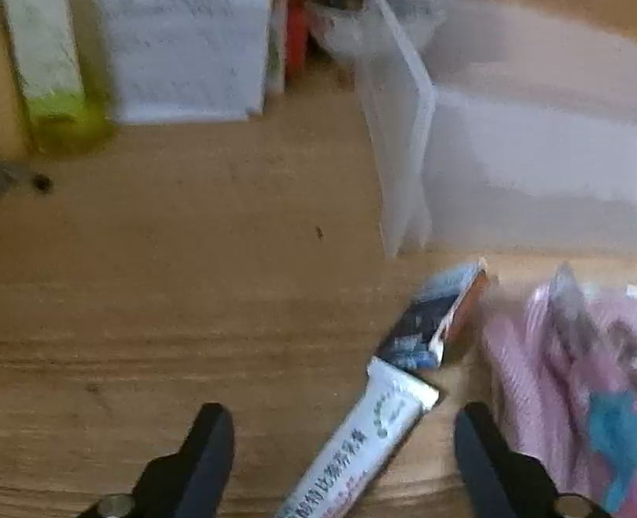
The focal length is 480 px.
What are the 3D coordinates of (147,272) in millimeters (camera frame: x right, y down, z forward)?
(-70, 5, 189)

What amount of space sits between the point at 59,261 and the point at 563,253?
23.4cm

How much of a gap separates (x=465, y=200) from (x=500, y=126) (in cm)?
3.7

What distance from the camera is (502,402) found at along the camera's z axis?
13.5 centimetres

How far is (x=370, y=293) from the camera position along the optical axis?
0.188 m

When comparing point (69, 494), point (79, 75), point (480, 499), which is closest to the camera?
point (480, 499)

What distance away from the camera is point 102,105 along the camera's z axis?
25.5 cm

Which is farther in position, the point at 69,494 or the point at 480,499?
the point at 69,494

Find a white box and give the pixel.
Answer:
[182, 5]

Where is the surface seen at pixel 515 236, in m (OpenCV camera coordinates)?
(0.087, -0.011, 0.202)

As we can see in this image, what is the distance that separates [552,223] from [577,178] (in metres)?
0.028

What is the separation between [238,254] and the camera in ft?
0.655

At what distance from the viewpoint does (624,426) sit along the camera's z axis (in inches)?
4.31

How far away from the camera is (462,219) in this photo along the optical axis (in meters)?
0.192

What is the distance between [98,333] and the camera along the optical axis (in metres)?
0.167

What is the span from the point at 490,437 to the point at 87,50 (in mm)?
260

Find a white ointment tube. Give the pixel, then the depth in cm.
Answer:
(339, 474), 12.3 cm

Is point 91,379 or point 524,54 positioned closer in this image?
point 91,379

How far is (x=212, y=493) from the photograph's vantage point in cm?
9.1
